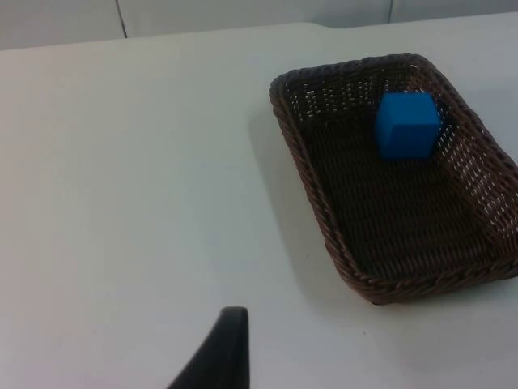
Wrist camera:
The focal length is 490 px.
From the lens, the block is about 0.499m away.
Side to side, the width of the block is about 0.067m.
